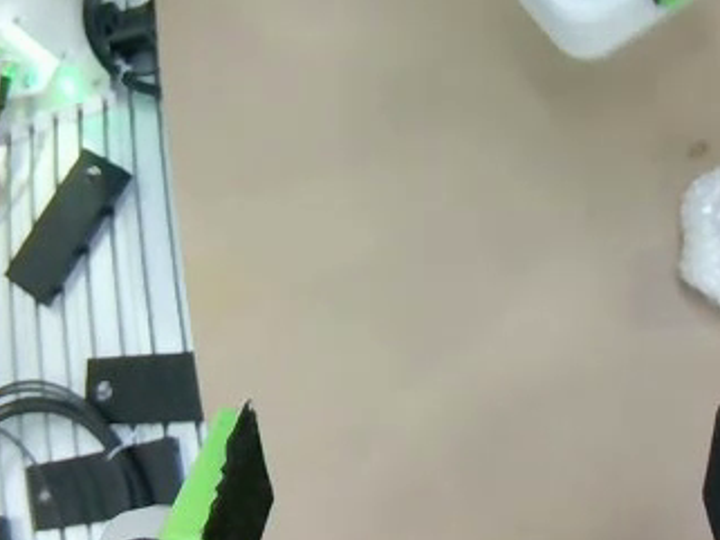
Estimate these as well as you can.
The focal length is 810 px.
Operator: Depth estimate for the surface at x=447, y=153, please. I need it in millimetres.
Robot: Around 538 millimetres
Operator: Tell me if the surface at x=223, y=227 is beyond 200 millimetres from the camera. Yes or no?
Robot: Yes
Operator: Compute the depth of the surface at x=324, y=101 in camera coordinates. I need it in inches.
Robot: Around 22.5 inches
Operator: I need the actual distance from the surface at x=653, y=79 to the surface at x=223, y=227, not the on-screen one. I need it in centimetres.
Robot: Around 31.4 centimetres
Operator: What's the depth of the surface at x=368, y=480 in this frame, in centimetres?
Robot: Around 48.4 centimetres
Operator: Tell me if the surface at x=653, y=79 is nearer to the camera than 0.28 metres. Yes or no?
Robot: No
